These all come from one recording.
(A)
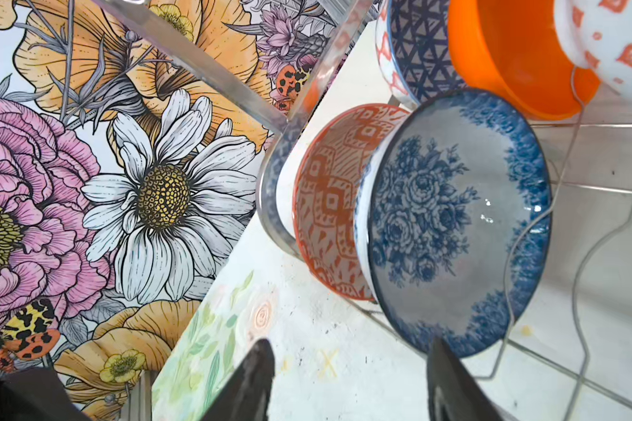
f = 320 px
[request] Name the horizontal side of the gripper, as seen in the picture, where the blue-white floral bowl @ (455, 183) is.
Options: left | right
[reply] right
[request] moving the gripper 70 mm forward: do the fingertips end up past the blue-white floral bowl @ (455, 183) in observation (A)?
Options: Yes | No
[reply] No
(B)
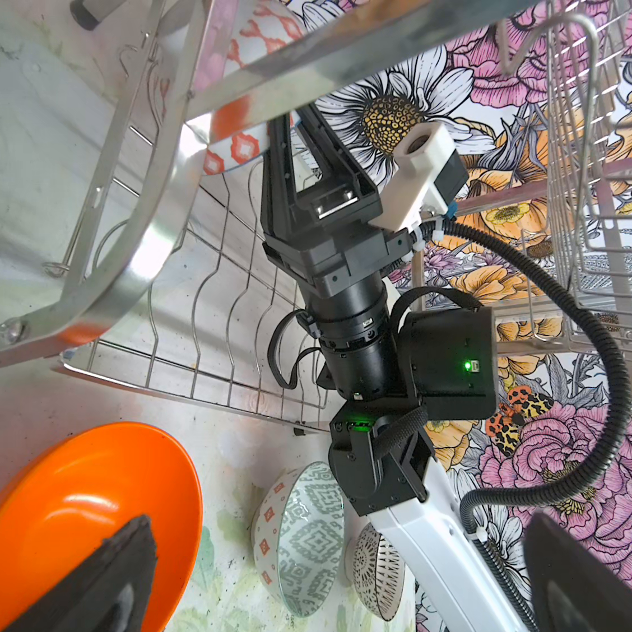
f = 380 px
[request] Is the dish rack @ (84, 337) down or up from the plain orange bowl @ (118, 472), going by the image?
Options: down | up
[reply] up
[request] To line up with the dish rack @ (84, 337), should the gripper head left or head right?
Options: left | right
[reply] left
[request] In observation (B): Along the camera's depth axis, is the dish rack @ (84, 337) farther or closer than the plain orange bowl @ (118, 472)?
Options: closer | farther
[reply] closer
